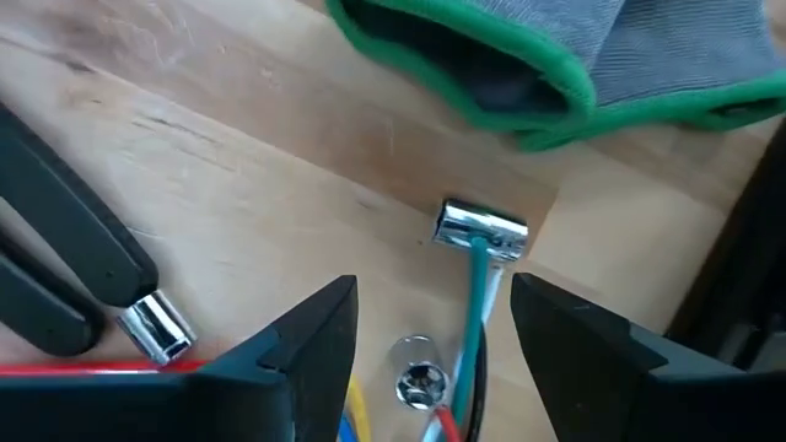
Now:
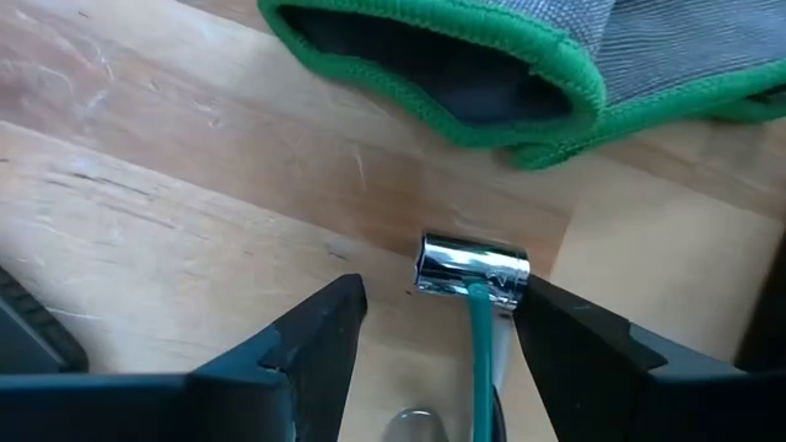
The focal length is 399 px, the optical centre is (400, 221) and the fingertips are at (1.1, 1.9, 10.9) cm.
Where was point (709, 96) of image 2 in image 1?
[678, 107]
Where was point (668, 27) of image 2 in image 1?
[655, 45]
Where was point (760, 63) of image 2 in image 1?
[720, 84]
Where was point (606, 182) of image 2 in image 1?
[589, 167]
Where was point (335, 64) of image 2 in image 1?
[383, 49]
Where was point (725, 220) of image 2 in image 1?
[681, 208]
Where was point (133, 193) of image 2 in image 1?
[201, 139]
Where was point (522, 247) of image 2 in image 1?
[522, 215]
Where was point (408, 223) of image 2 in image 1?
[425, 184]
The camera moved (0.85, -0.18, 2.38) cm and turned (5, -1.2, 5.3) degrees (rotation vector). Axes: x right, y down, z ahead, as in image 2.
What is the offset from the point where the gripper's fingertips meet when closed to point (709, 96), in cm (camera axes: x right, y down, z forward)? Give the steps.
In image 1: (678, 107)
Lens distortion: small
Without the rotation = (678, 107) rotated by (-5, 1.2, -5.3) degrees = (674, 117)
Shift in x = 674 − 709 = -35 px
Pixels from centre = 674 − 400 = 274 px
Depth = (focal length × move right − pixels from centre × move ahead) / shift = (399 × 0.85 − 274 × 2.38) / (-35) = (339.15 − 652.12) / (-35) = -312.97 / (-35) = 8.9 cm
Right of the camera = (x − centre x) × depth / focal length = (709 − 400) × 8.9 / 399 = 6.9 cm
Down from the camera = (y − centre y) × depth / focal length = (96 − 221) × 8.9 / 399 = -2.8 cm
From the fingertips = (right, down, depth) − fingertips = (6.9, -2.8, 8.9) − (1.1, 1.9, 10.9) = (5.8, -4.7, -2.0) cm
Would closing now pinch that exact spot? no
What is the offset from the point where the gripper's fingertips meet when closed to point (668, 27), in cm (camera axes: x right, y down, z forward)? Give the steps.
In image 1: (655, 45)
Lens distortion: small
Without the rotation = (655, 45) rotated by (-5, 1.2, -5.3) degrees = (642, 61)
Shift in y = 61 − 27 = 34 px
Pixels from centre = 61 − 221 = -160 px
Depth = (focal length × move down − pixels from centre × move ahead) / shift = (399 × (-0.18) − (-160) × 2.38) / 34 = (-71.82 − (-380.8)) / 34 = 308.98 / 34 = 9.1 cm
Right of the camera = (x − centre x) × depth / focal length = (668 − 400) × 9.1 / 399 = 6.1 cm
Down from the camera = (y − centre y) × depth / focal length = (27 − 221) × 9.1 / 399 = -4.4 cm
From the fingertips = (right, down, depth) − fingertips = (6.1, -4.4, 9.1) − (1.1, 1.9, 10.9) = (5.0, -6.3, -1.8) cm
Would closing now pinch that exact spot? no
